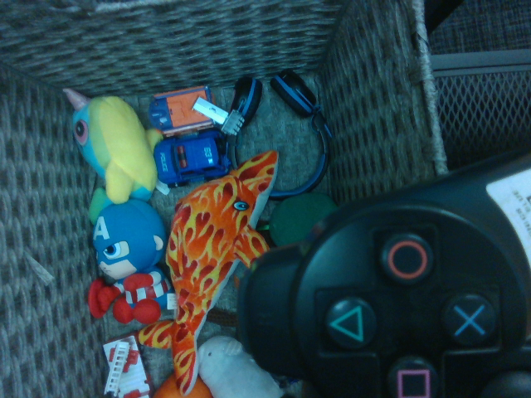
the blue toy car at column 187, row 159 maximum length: 0.096 metres
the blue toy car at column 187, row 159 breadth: 0.060 metres
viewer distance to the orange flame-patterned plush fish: 0.617 metres
